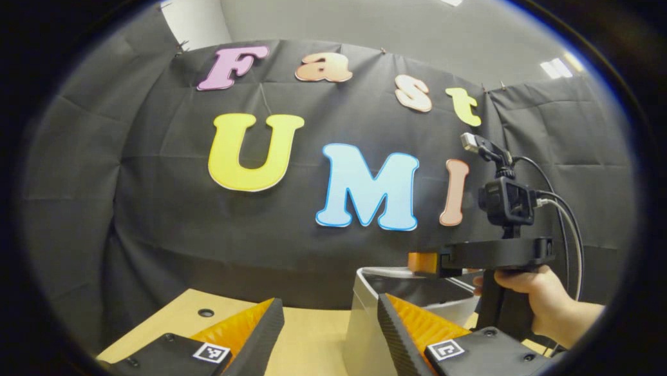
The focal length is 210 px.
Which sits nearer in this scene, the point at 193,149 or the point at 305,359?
the point at 305,359

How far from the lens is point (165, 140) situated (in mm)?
651

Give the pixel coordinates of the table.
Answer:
(302,371)

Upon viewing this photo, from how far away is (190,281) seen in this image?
1.965ft

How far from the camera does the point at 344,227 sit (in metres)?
0.730

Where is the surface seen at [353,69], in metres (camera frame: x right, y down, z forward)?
(0.098, -0.647, 0.840)

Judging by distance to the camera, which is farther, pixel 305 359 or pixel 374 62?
pixel 374 62

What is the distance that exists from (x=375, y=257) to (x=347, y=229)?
0.170 m

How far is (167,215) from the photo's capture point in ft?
2.021

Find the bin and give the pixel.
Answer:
(370, 351)

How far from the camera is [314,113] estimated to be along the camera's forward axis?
2.539 feet

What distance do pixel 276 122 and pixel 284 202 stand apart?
1.143 ft

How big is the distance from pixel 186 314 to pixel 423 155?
114.4cm

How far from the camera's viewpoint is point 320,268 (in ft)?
2.278

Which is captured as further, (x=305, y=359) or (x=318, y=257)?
(x=318, y=257)

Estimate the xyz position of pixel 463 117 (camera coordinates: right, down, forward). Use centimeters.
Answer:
(71.5, -46.3, 91.3)

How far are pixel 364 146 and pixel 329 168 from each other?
0.171 metres

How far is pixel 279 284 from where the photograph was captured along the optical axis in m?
0.660

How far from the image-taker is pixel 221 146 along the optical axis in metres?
0.690
